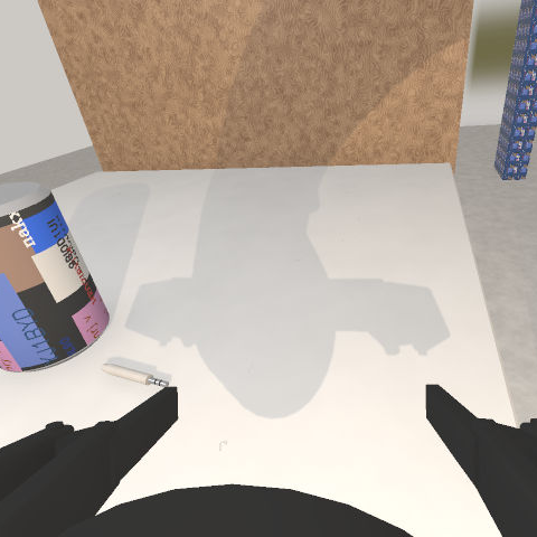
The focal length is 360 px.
[request] State the gripper-frame displacement from the fingertips to the can. Use a full sentence.
[reply] Your fingertips get to the can if you move the hand 17 cm left, 5 cm up and 6 cm forward.
[request] sideways + vertical offset from gripper axis to the spot at pixel column 219, row 454
Use a full sentence.
[reply] To point right at the spot at pixel column 219, row 454, I need to shift 4 cm left and 4 cm down.
[request] how far r the fingers from the plug
Tell me briefly.
[reply] Distance from the fingertips to the plug: 13 cm.
[request] I need to point straight at the spot at pixel column 96, row 241. How much left/right, how much up/down? Use a full sentence.
[reply] The lateral and vertical move bringing the gripper in line with the spot at pixel column 96, row 241 is 26 cm left and 9 cm up.
[request] from the fingertips, is the spot at pixel column 417, row 377 under 19 cm away
[reply] Yes.
[request] How far past the fingertips, in the pointing direction, is the spot at pixel column 219, row 454? Use a full sentence.
[reply] Only counting the approach direction, the spot at pixel column 219, row 454 is forward of the fingertip plane by 3 cm.
